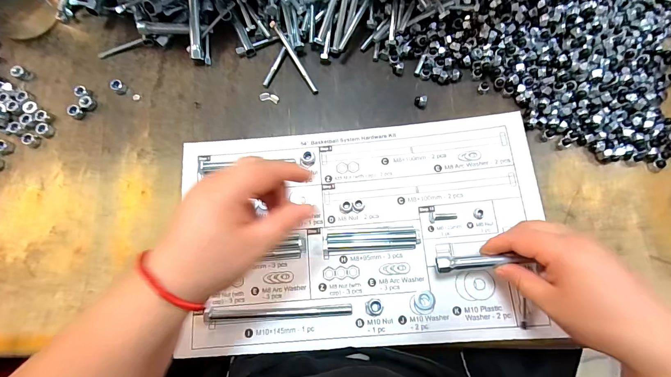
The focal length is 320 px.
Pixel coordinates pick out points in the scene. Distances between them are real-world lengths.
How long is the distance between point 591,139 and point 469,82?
15.4 cm

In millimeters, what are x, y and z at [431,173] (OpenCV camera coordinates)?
(110, -17, 365)

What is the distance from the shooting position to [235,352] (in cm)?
32.5

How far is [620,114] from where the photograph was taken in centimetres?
36.3

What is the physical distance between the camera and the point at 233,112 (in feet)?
1.327

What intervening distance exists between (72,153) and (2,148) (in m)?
0.083

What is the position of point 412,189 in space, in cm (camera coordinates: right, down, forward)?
(8.8, 0.2, 36.2)

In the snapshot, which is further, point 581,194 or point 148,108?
point 148,108

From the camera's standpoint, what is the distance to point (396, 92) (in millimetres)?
399

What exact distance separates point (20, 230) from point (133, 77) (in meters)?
0.227

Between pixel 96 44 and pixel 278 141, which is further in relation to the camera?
pixel 96 44

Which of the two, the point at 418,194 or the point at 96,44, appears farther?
the point at 96,44

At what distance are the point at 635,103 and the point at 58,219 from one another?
2.238ft

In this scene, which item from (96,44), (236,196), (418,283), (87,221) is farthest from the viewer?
(96,44)

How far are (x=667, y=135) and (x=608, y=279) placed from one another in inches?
10.97

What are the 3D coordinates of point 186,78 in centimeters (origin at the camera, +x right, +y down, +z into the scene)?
(-19.6, -14.4, 41.8)

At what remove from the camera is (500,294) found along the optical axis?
32.5cm

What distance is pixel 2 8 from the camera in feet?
1.283

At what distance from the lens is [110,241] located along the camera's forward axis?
14.42 inches

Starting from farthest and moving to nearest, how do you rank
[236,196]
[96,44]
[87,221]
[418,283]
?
[96,44] → [87,221] → [418,283] → [236,196]

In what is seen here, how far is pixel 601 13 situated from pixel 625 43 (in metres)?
0.044

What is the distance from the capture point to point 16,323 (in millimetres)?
341

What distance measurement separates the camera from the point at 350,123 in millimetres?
391
